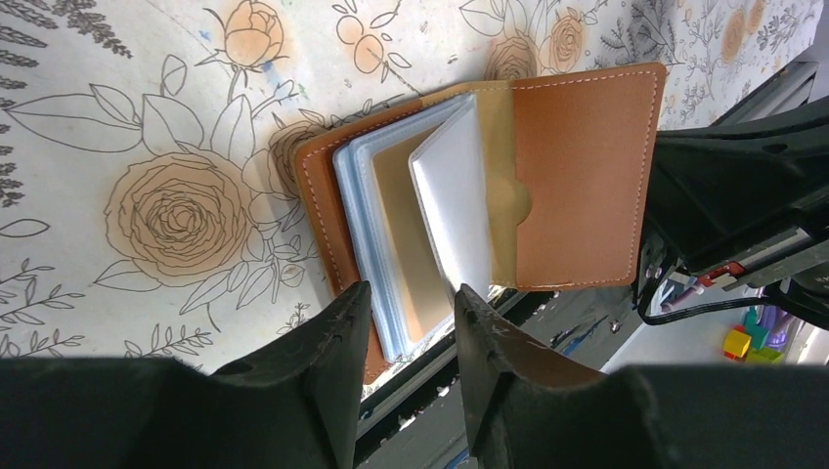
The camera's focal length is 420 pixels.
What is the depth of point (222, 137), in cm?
12.4
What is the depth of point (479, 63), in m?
0.176
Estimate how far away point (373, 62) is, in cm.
14.6
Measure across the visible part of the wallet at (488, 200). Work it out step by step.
Real size ~ 9.7 cm
Opposite edges: (476, 82), (497, 284)
Size in pixels = sqrt((497 - 476)**2 + (284 - 82)**2) = 203 px
